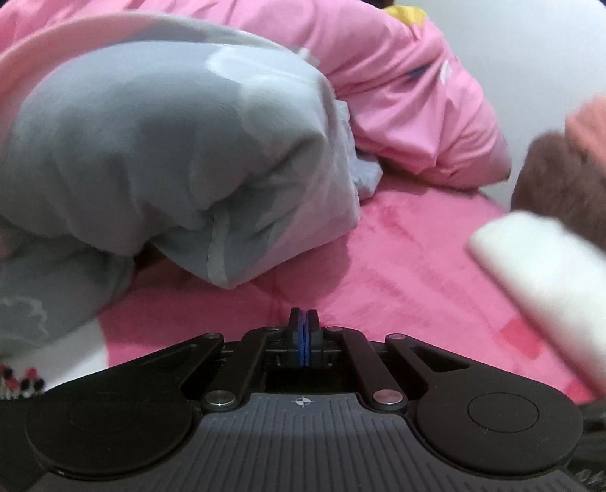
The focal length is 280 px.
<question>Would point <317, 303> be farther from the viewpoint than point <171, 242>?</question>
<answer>Yes</answer>
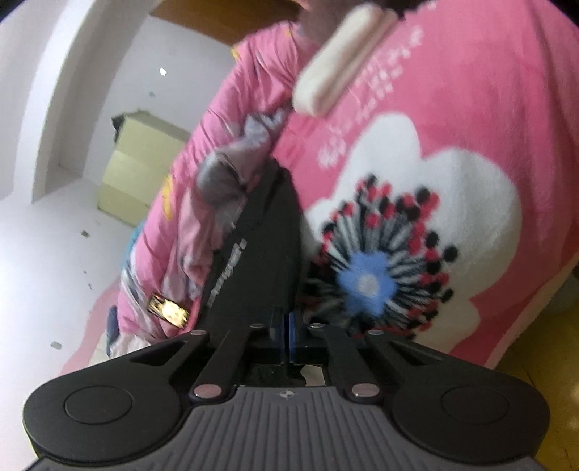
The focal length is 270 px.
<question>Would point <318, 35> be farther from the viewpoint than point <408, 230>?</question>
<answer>Yes</answer>
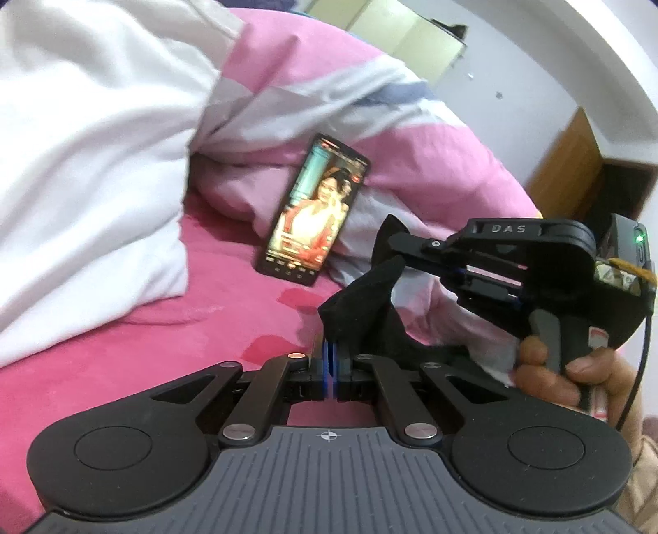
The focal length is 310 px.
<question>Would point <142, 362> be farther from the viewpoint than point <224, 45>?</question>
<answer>No</answer>
